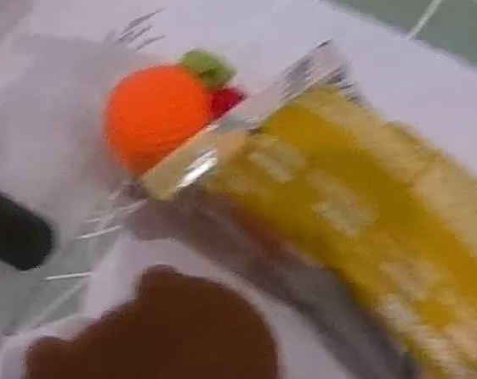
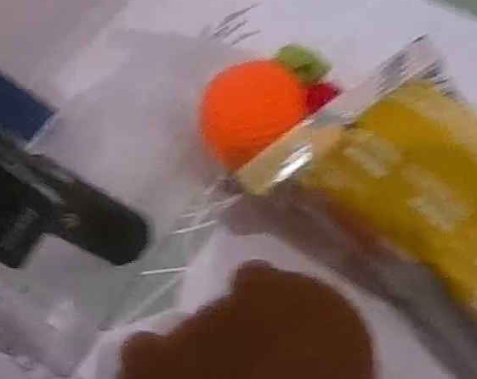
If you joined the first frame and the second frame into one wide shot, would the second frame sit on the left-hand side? yes
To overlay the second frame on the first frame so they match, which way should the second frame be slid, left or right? left
